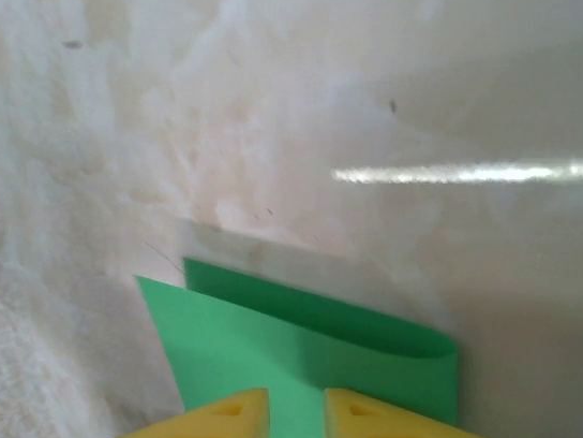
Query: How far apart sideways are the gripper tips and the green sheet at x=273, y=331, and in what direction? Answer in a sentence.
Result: Measured left/right from the fingertips, the green sheet at x=273, y=331 sits 6 mm left.
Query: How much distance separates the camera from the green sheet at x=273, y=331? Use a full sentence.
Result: The camera's distance to the green sheet at x=273, y=331 comes out to 115 mm.
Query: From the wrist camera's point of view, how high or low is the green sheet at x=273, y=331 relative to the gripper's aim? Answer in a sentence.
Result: The TCP, moving up or down in the tool frame to center on the green sheet at x=273, y=331, needs to go 2 mm up.
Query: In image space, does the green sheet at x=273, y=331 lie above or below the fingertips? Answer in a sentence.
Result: In the image, the green sheet at x=273, y=331 is above the fingertips.
